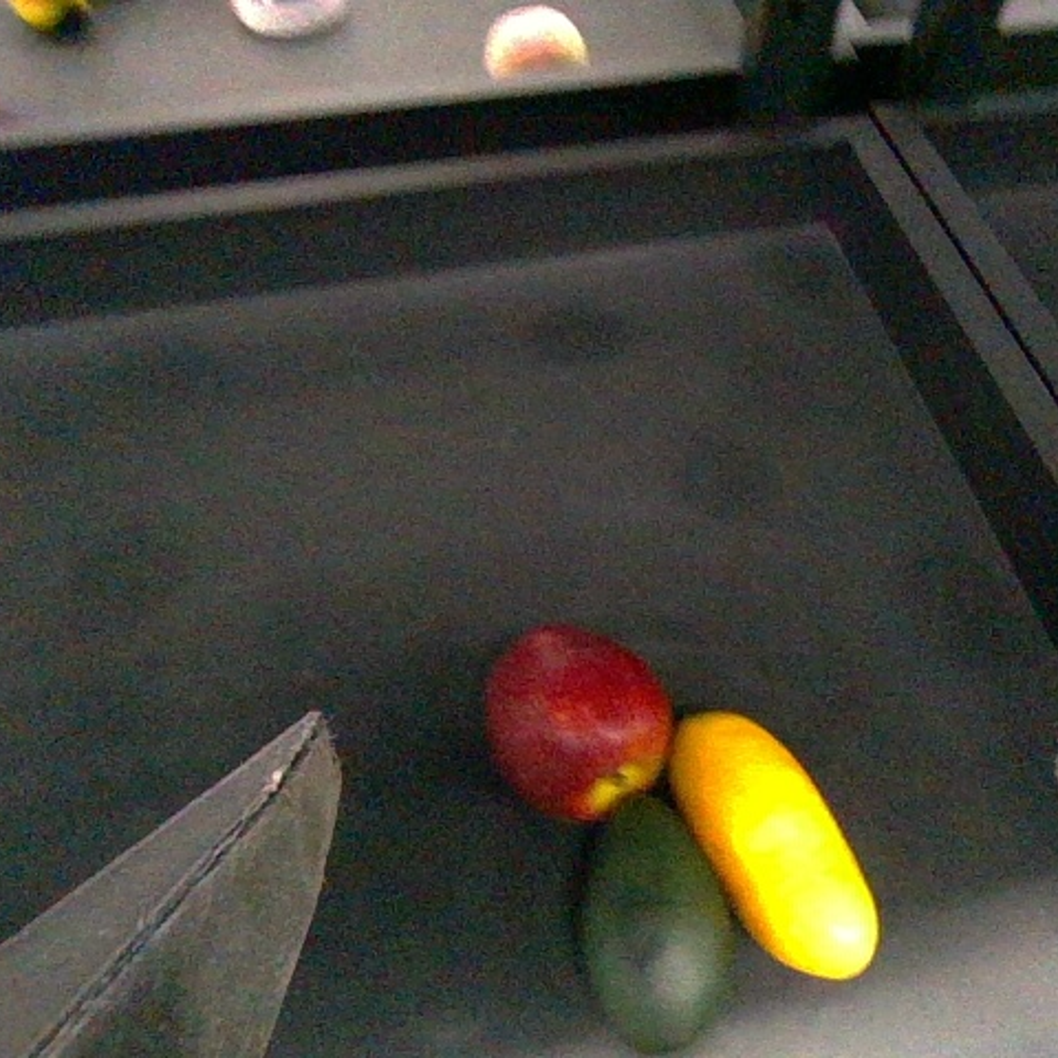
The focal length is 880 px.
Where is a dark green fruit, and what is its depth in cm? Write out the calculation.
Position in the image: (653, 918)
Opposite edges: (583, 952), (725, 896)
Span in the image = √((725 - 583)² + (952 - 896)²) = 153 px
True span ≈ 6.0 cm
Depth = focal length × true span / span in the image = 880 × 6.0 / 153 = 34.5 cm
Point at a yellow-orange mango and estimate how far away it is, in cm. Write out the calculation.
Position in the image: (774, 843)
Opposite edges: (701, 712), (847, 976)
Span in the image = √((847 - 701)² + (976 - 712)²) = 302 px
True span ≈ 11.9 cm
Depth = focal length × true span / span in the image = 880 × 11.9 / 302 = 34.7 cm
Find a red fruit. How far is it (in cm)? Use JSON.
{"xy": [576, 719], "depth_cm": 37.0}
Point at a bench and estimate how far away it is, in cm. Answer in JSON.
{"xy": [347, 508], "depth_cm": 51.4}
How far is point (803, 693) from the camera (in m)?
0.45
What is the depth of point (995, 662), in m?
0.46
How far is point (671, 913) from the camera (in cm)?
33.7
